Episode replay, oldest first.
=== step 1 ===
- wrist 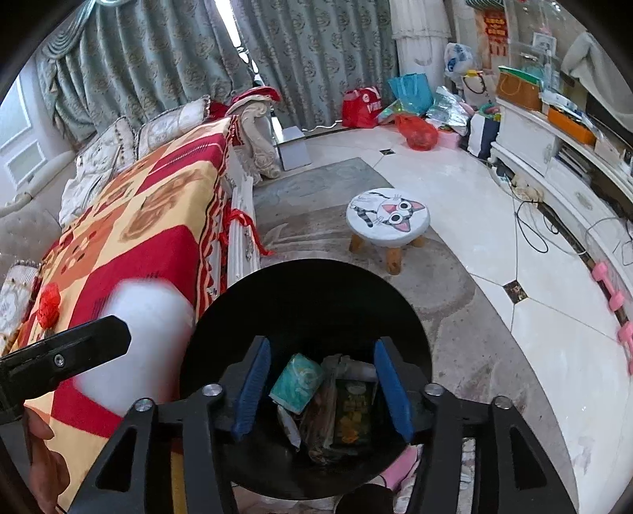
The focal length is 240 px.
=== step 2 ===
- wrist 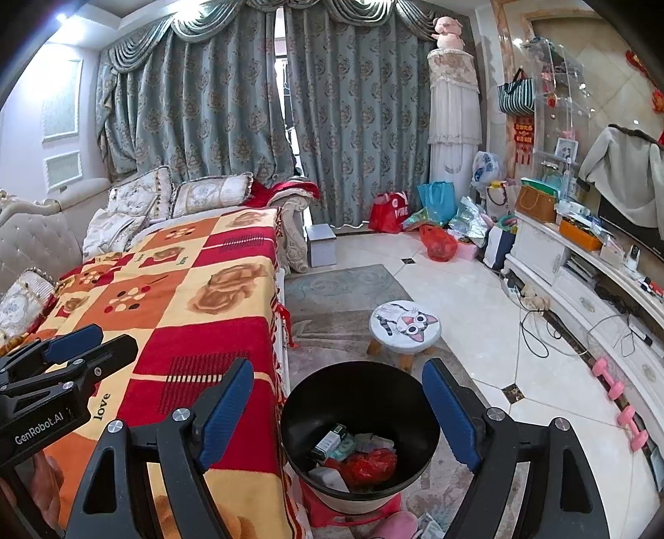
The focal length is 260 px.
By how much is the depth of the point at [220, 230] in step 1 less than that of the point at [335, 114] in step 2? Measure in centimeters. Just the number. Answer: 130.7
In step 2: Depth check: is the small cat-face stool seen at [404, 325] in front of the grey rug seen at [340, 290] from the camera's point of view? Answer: Yep.
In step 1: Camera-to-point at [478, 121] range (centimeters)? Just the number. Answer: 104.9
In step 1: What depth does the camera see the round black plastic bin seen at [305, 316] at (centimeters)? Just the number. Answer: 28.2
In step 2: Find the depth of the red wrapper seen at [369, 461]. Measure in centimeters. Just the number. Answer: 31.4
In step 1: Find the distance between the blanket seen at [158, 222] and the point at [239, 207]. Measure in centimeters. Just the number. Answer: 38.8
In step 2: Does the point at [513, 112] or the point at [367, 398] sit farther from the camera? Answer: point at [513, 112]
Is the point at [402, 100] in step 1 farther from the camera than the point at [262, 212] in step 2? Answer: Yep.
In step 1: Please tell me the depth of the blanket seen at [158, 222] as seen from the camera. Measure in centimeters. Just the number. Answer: 32.2
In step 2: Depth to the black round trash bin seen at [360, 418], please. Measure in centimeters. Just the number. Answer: 42.8
